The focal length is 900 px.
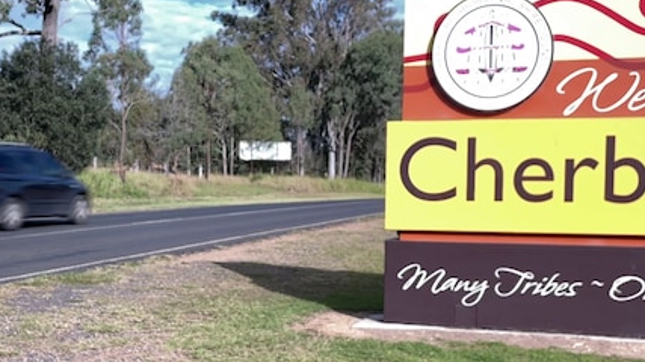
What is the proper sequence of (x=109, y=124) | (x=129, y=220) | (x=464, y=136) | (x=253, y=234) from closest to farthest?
1. (x=464, y=136)
2. (x=253, y=234)
3. (x=129, y=220)
4. (x=109, y=124)

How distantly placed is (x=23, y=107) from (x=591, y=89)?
33308 mm

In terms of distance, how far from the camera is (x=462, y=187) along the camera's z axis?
7.86m

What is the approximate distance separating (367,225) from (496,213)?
15.4 meters

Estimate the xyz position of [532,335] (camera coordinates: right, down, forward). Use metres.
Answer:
(1.74, 1.29, 7.55)

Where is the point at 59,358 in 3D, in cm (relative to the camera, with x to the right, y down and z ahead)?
(-190, 128, 629)

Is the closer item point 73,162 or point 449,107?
point 449,107

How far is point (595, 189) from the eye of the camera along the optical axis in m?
7.63

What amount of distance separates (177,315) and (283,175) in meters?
56.8

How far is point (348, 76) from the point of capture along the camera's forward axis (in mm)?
70042

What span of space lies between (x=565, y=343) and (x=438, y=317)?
109 centimetres

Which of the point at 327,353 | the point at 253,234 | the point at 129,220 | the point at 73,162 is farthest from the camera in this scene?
the point at 73,162

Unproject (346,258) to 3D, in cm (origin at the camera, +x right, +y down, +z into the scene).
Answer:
(38, 124, 1427)

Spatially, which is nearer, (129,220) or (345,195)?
(129,220)

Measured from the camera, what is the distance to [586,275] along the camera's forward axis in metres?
7.62

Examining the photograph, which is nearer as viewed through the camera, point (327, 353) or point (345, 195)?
point (327, 353)

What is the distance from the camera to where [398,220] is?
26.2ft

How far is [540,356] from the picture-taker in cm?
674

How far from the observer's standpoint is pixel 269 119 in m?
67.4

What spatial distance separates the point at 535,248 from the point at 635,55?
5.78 ft

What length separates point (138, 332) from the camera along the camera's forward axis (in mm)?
7310

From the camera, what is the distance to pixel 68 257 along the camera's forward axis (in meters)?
13.3

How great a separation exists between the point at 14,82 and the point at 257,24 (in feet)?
117
